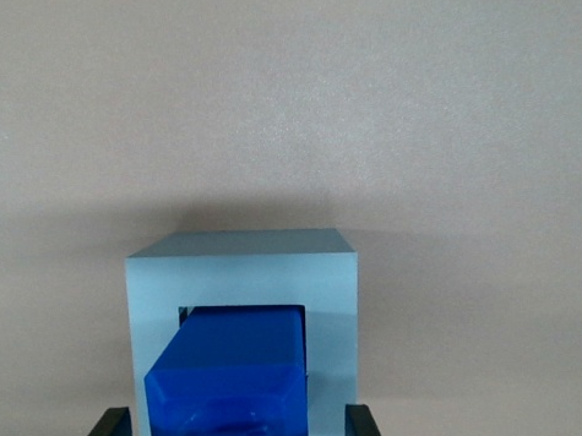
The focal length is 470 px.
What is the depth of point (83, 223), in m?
0.263
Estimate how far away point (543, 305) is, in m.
0.264
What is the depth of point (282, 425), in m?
0.130
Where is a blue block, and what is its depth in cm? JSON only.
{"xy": [226, 386], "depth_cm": 13.1}
